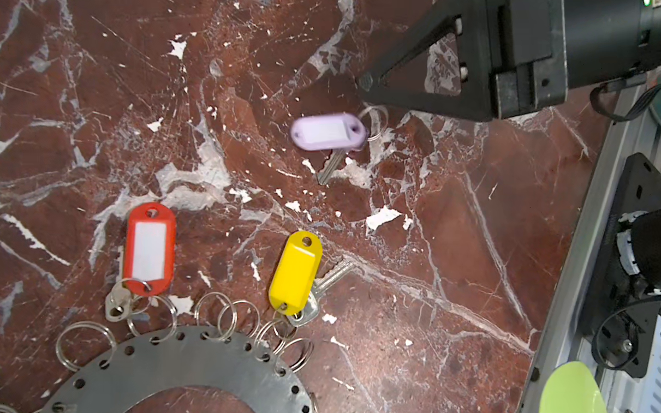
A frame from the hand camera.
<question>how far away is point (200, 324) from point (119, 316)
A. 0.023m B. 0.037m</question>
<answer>B</answer>
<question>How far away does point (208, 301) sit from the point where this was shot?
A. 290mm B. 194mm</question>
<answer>B</answer>
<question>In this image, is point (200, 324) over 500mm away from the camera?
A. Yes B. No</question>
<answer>B</answer>
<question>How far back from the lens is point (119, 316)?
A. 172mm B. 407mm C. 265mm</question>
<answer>A</answer>
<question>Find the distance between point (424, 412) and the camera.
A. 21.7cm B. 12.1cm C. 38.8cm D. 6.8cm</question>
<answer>A</answer>
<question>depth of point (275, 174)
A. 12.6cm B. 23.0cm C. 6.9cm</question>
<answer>B</answer>
